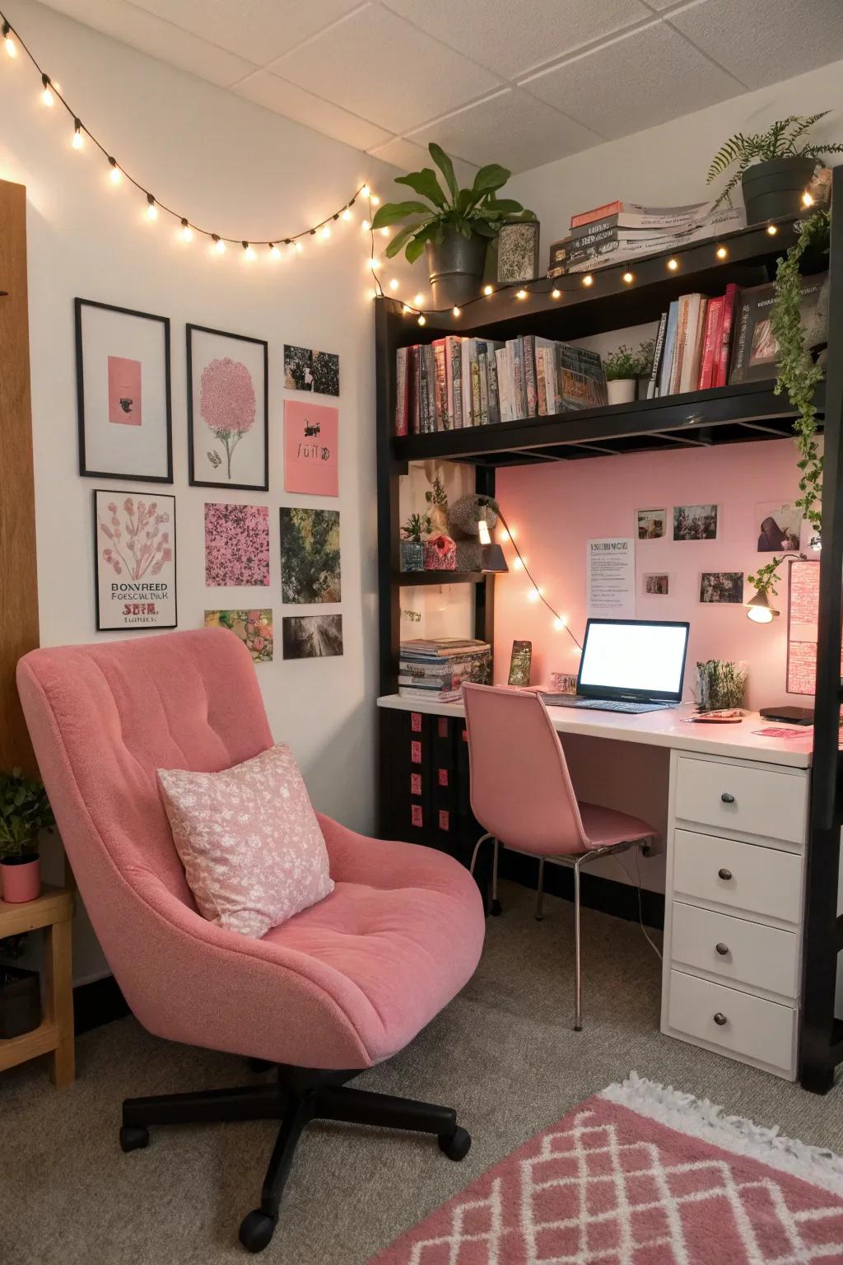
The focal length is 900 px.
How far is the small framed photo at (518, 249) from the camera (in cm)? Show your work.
Opposite edges: (518, 222), (518, 285)
True span ≈ 20.0 cm
Span in the image = 285 - 222 = 63 px
Depth = focal length × true span / span in the image = 900 × 20.0 / 63 = 285.7 cm
